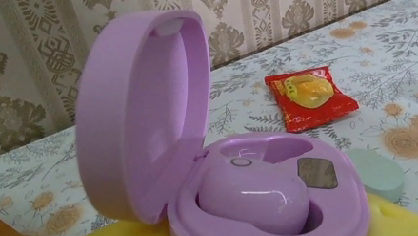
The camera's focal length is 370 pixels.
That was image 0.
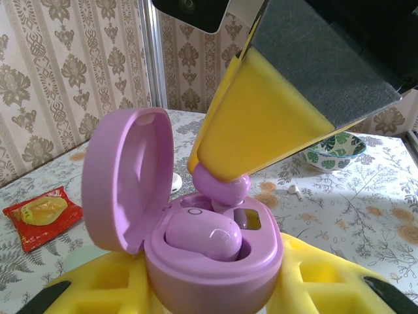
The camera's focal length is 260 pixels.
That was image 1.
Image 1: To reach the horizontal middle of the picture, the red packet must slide right.
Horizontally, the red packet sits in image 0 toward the right.
